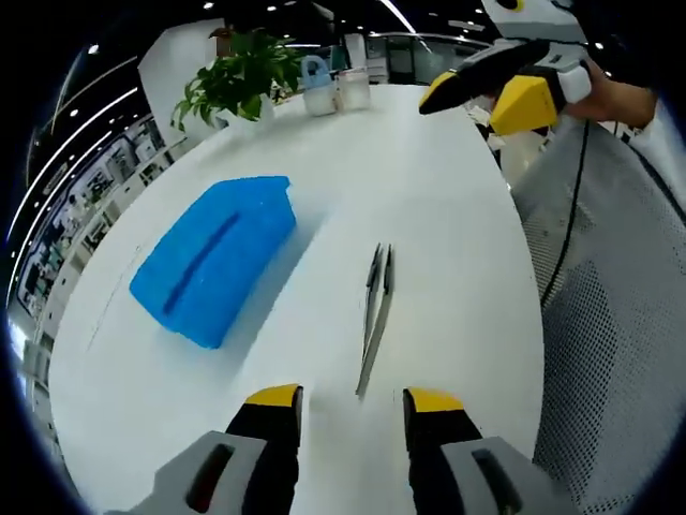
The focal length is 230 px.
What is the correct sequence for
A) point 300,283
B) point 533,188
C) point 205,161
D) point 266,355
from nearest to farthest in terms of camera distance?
1. point 266,355
2. point 300,283
3. point 533,188
4. point 205,161

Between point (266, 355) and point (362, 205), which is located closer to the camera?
point (266, 355)

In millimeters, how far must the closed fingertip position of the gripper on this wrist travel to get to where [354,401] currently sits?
22

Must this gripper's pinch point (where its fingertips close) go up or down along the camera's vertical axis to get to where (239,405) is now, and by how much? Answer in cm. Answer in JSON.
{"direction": "down", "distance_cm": 3.3}

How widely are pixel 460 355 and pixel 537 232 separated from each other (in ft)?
0.588

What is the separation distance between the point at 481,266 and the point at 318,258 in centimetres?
14.3

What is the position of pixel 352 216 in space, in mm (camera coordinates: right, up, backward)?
(-2, 63, -228)

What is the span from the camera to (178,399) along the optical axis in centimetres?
12.8

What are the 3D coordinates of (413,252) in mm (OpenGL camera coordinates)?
(51, 21, -190)

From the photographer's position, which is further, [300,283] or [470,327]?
[300,283]

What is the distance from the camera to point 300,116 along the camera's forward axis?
59.0 centimetres

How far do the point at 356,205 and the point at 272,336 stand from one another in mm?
159

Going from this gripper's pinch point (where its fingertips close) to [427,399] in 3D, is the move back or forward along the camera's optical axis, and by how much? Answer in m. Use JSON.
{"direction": "back", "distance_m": 0.031}

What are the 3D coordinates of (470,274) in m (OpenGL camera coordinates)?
(0.095, 0.002, -0.170)

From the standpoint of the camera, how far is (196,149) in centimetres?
66.1

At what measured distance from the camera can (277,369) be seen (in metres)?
0.143

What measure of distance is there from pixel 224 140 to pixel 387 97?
2.108ft

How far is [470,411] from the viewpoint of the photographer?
0.111m

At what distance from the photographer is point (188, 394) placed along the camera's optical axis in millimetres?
131

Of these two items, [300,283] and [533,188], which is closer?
[300,283]

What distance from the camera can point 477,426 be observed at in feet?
0.339

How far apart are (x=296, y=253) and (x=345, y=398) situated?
134 mm

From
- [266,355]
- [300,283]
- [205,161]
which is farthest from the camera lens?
[205,161]

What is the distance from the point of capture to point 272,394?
0.092m

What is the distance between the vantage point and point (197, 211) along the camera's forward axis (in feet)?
0.679

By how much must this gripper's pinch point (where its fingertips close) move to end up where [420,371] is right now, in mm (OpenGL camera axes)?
(39, -2, -16)

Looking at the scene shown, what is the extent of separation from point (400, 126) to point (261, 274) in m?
0.431
